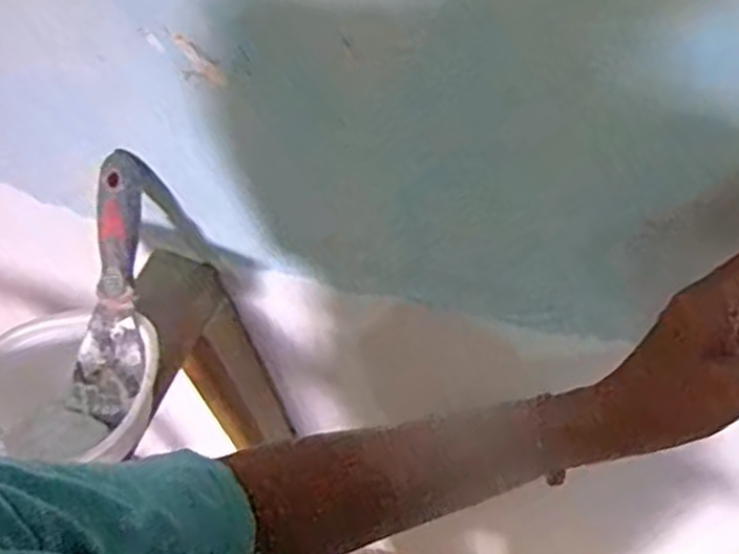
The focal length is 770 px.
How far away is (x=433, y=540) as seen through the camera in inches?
51.19

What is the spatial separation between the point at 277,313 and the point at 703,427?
433 mm

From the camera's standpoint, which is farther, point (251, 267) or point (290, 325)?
point (290, 325)

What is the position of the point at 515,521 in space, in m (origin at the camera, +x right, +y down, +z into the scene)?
(0.236, 0.395, 1.245)

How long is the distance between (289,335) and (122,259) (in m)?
0.203

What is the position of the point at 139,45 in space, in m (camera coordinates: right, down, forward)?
(-0.136, -0.137, 0.458)

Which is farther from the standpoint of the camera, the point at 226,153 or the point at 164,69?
the point at 226,153

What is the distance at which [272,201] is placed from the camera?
0.545m

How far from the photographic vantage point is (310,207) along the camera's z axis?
0.532 metres

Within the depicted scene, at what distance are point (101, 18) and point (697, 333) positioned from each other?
36.7 centimetres

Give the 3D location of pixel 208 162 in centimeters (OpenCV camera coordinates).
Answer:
(-11.3, -8.1, 54.3)

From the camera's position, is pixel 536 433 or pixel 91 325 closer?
pixel 536 433

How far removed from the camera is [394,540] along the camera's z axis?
1.340 meters

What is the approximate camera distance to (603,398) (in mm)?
367

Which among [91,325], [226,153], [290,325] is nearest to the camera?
[226,153]

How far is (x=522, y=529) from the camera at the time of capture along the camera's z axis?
1238mm

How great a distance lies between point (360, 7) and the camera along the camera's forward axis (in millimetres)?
379

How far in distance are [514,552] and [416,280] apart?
0.830 metres

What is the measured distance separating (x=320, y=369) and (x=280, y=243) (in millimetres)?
236

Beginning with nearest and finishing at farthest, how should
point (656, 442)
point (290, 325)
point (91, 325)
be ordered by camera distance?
point (656, 442) → point (91, 325) → point (290, 325)

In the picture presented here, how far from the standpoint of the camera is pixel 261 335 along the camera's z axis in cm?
74.4

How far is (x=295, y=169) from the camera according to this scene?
50.7 centimetres
